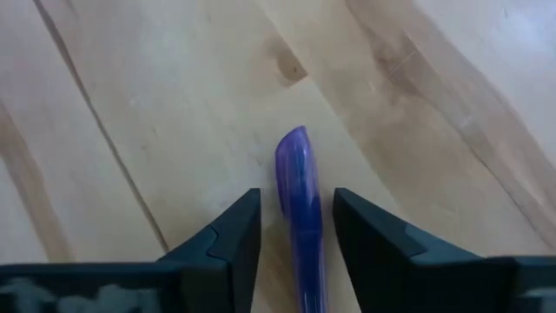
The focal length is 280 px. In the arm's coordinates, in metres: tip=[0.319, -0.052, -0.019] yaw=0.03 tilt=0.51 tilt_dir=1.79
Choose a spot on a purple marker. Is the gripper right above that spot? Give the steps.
Purple marker: pixel (301, 209)
Where the gripper would land: (303, 202)
Gap right in the image ≈ -0.001 m
Gap up in the image ≈ -0.002 m
Image right, in the arm's axes = (cos(yaw), sin(yaw)) = (cos(0.03), sin(0.03)) = (1.000, 0.030)
Image up, in the arm's axes = (-sin(yaw), cos(yaw)) = (-0.030, 1.000)
Move = gap right × image right + gap up × image up = -0.001 × (1.000, 0.030) + (-0.002) × (-0.030, 1.000) = (-0.001, -0.002) m
New position = tip + move = (0.319, -0.052) + (-0.001, -0.002) = (0.318, -0.054) m
Distance to move = √((-0.001)² + (-0.002)²) = 0.002 m
Lined up (within 0.02 m)? 0.002 < 0.02, so yes
